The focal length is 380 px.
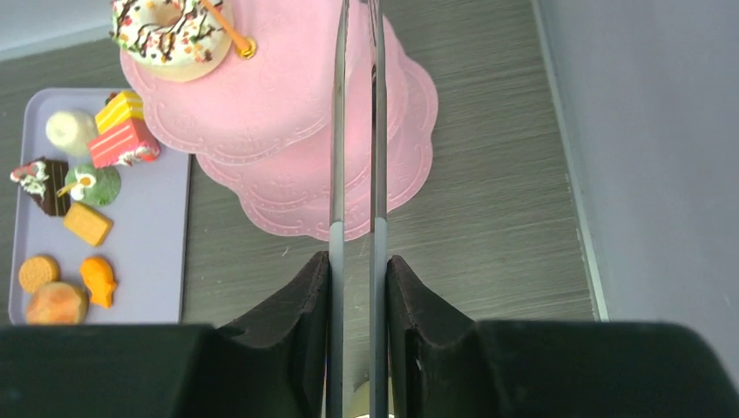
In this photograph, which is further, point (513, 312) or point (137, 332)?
point (513, 312)

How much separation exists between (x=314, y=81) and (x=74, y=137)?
38.6cm

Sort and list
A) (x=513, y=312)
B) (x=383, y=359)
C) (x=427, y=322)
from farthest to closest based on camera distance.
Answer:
(x=513, y=312) → (x=383, y=359) → (x=427, y=322)

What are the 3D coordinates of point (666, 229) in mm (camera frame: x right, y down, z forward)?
(243, 13, 300)

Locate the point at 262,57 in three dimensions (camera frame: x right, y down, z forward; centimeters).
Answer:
(-6.3, -9.6, 23.0)

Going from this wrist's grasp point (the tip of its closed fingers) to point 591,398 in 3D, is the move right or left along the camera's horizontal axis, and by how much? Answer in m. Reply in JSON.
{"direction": "right", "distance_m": 0.021}

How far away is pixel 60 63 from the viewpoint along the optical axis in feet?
1.580

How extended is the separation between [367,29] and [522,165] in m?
0.271

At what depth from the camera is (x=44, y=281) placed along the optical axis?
1.484 feet

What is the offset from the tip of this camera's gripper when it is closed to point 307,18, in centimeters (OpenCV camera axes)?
(-3.1, -13.4, 7.3)

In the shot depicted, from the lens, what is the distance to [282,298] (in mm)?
95

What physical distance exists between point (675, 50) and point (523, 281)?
0.818 ft

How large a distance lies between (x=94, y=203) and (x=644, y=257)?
1.937ft

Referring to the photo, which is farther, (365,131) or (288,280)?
(288,280)

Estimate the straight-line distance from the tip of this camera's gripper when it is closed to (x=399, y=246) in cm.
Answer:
28.4

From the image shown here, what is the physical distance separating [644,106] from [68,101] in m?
0.627

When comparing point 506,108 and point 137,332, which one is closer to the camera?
point 137,332

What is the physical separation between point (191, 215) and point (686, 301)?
1.627ft

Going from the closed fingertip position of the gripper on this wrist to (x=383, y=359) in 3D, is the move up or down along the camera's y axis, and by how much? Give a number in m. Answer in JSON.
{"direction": "down", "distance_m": 0.027}

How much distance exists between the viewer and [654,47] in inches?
10.80

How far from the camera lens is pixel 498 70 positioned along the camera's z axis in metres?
0.429

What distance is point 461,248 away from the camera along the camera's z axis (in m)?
0.423

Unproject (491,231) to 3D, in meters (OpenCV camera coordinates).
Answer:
(0.142, 0.020, 0.421)

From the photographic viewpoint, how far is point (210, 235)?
452 mm

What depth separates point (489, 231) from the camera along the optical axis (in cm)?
42.1

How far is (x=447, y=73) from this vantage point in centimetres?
43.4

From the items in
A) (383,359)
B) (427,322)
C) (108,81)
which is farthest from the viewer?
(108,81)
